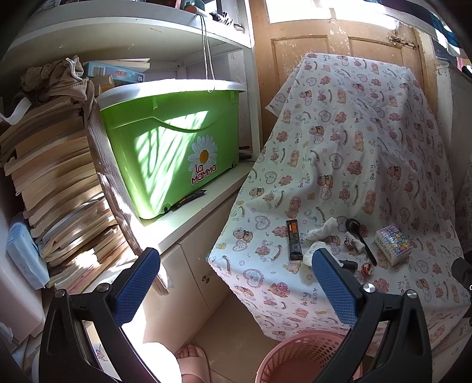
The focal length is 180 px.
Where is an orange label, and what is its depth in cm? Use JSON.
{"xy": [293, 228], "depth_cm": 32.9}
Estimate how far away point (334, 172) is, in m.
0.338
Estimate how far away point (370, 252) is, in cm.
24.2
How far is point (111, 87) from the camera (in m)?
0.240
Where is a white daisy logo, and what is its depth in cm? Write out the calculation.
Location: (203, 156)
Edges: (202, 136), (202, 178)
Size in pixels = 178 - 136 = 42 px
Actual size ≈ 10.9 cm
Distance from the camera = focal length * actual size / size in pixels = 180 * 10.9 / 42 = 46.7 cm
